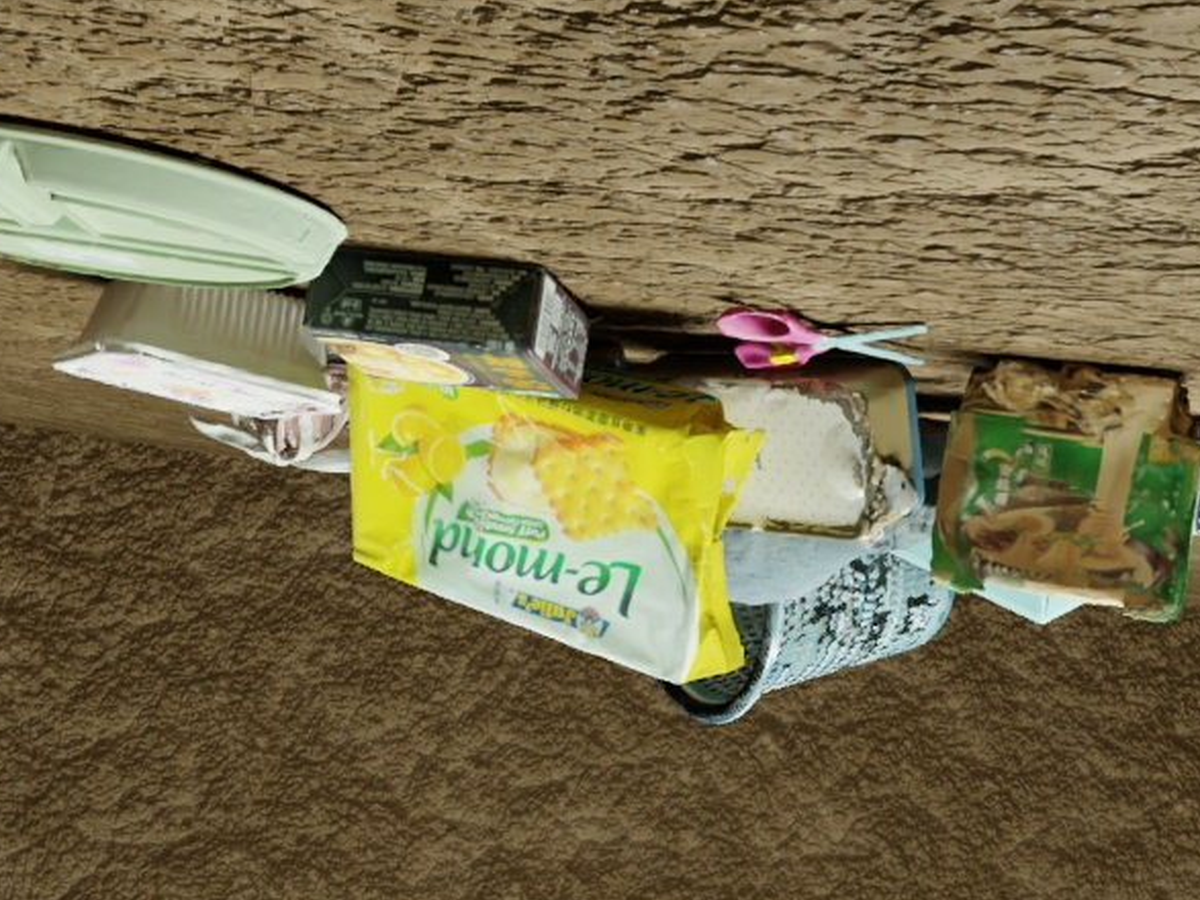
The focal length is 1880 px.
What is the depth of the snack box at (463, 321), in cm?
91.0
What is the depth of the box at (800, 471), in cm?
99.9
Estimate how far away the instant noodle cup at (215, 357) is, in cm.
106.3
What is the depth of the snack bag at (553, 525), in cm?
100.6
